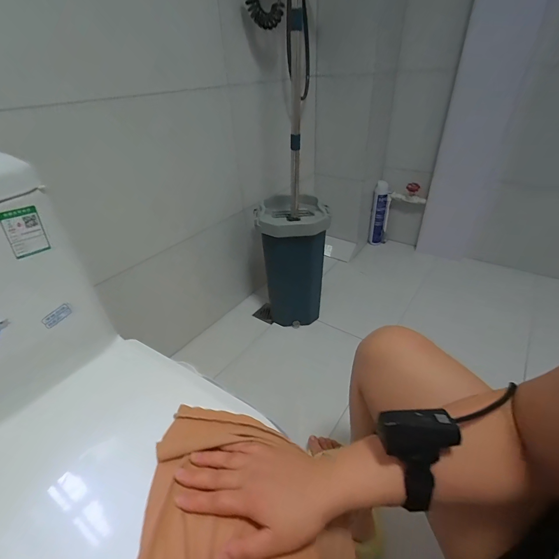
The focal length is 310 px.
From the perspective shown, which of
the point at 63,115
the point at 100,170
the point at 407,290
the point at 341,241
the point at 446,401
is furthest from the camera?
the point at 341,241

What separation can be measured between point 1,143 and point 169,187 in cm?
56.5

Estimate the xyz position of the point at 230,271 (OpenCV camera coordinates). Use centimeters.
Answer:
(-21.9, -3.8, 140.5)

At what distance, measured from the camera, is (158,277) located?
4.474 feet

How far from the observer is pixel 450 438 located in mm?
285

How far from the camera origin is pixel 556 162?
69.8 cm

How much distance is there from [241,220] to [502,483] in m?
1.157

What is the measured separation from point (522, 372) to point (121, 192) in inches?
66.06

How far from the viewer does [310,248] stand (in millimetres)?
1067

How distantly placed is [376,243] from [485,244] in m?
0.897

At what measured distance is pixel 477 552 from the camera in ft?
1.150

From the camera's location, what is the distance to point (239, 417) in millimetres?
407

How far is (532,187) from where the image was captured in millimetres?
766

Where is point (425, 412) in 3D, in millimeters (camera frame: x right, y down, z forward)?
(140, 128, 299)

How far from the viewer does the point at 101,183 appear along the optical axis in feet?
4.129

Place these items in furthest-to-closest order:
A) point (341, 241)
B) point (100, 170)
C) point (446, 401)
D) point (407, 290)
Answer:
point (341, 241) → point (407, 290) → point (100, 170) → point (446, 401)

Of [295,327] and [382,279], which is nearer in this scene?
[295,327]

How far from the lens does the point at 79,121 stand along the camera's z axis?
1.102 metres

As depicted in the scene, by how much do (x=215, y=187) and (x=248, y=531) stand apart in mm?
1124

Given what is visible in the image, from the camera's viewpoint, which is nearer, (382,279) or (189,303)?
(189,303)

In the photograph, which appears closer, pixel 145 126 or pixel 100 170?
pixel 145 126

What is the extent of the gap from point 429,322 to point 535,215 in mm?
511

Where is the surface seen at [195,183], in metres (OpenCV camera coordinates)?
(-0.329, -0.378, 1.228)
